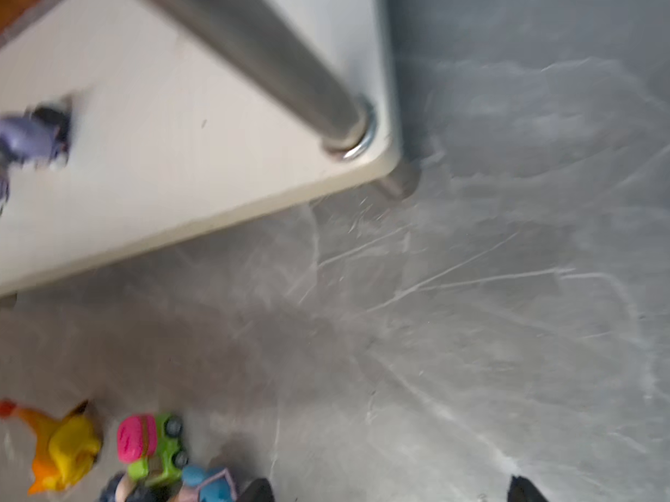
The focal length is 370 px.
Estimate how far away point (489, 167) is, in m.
0.210
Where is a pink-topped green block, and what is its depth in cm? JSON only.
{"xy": [150, 447], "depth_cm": 26.3}
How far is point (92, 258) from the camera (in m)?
0.245
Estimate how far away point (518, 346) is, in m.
0.196
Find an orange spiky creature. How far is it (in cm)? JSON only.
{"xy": [60, 447], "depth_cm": 28.5}
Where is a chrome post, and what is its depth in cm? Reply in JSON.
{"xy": [263, 51], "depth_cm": 11.2}
